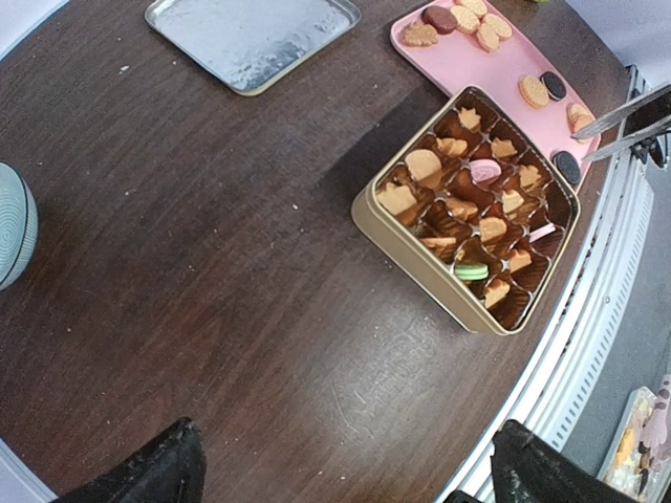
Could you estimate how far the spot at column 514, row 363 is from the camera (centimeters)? 33.7cm
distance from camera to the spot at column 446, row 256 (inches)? 11.2in
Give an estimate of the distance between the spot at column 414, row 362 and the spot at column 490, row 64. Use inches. 15.0in
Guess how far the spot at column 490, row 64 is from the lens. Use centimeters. 38.7cm
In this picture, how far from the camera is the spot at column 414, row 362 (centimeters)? 31.0cm
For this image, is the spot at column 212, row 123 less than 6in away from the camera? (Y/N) N
